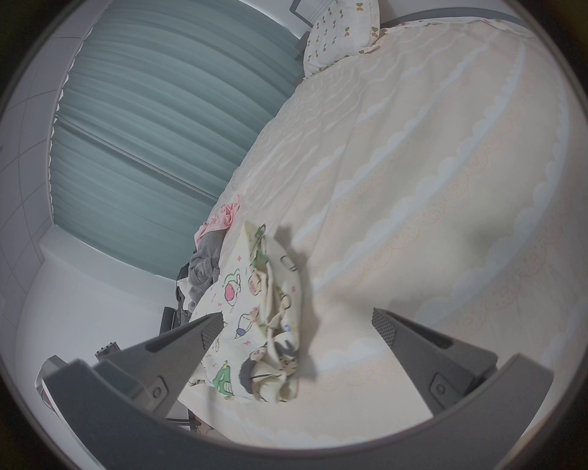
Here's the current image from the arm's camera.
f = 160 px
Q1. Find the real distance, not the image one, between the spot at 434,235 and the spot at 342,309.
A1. My estimate is 9.1cm.

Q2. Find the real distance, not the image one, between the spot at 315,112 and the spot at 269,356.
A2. My estimate is 49.6cm.

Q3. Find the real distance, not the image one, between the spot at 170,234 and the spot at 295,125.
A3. My estimate is 194.4cm.

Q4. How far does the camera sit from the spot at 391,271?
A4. The camera is 10.4cm from the spot at 391,271.

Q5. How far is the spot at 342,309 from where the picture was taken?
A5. Maybe 12.2cm.

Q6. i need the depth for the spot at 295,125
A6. Close to 43.3cm.

